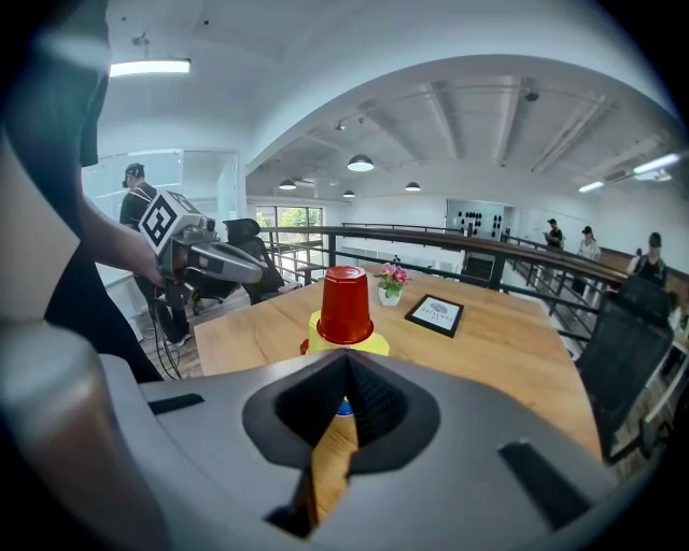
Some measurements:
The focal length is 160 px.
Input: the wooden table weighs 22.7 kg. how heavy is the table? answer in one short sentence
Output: the table weighs 22.7 kg.
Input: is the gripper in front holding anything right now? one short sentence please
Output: it doesn't look like the gripper is holding anything.
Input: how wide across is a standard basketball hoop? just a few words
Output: 18 inches, about 46 cm
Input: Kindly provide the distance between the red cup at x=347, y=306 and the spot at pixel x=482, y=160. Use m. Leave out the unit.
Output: 6.36
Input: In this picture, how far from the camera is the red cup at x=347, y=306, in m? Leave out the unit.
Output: 0.17
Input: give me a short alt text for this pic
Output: gripper facing stacked plastic cups on a wooden table
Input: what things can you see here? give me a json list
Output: ["gripper", "red cup", "yellow cup", "wooden table", "potted pink flowers", "framed sign", "office chairs", "railing", "pendant lights", "people"]
